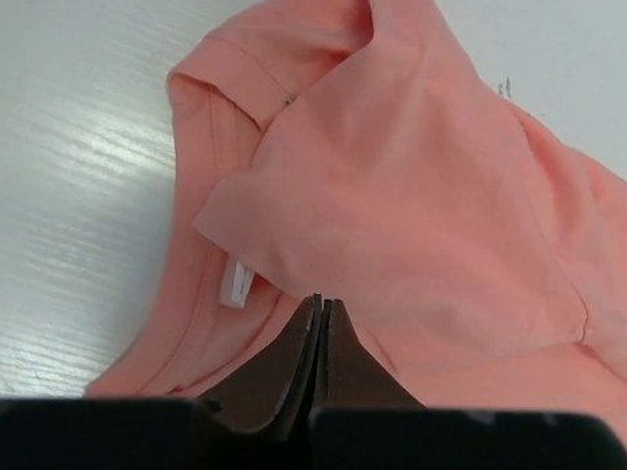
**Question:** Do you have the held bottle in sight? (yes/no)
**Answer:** no

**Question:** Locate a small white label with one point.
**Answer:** (234, 281)

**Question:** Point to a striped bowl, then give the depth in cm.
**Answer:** I can't answer that: there isn't a striped bowl in the photo.

